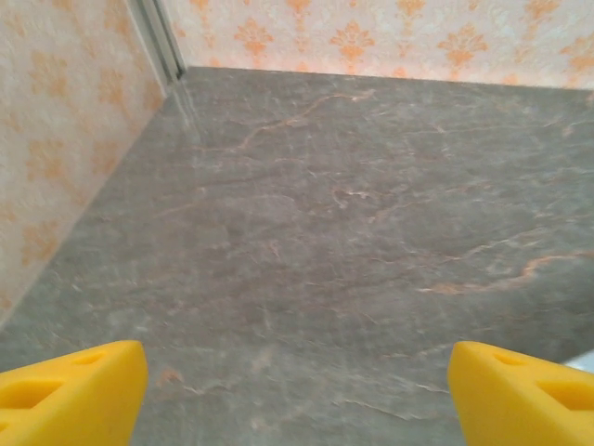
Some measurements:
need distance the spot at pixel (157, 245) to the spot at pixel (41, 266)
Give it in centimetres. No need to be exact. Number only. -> 17
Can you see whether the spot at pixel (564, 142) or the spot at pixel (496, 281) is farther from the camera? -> spot at pixel (564, 142)
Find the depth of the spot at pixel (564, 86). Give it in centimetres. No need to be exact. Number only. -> 46
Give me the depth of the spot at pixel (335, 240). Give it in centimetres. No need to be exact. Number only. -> 35
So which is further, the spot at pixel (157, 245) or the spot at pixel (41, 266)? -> spot at pixel (41, 266)
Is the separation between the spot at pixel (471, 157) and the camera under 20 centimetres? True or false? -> false
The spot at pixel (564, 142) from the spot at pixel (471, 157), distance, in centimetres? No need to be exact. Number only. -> 11
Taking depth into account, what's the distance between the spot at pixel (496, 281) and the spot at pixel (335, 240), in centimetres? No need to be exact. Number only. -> 14
